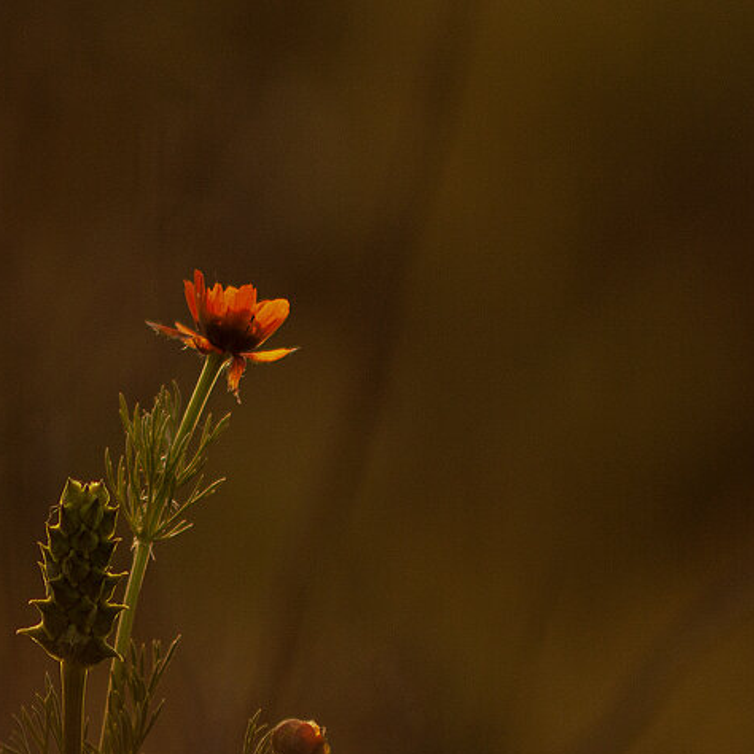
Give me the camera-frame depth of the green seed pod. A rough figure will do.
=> Approximately 12 in.
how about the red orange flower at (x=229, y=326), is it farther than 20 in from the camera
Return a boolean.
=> False
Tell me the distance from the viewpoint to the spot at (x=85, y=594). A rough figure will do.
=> Approximately 12 in.
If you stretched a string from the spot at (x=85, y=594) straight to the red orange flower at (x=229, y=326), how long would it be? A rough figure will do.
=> Approximately 2 in.
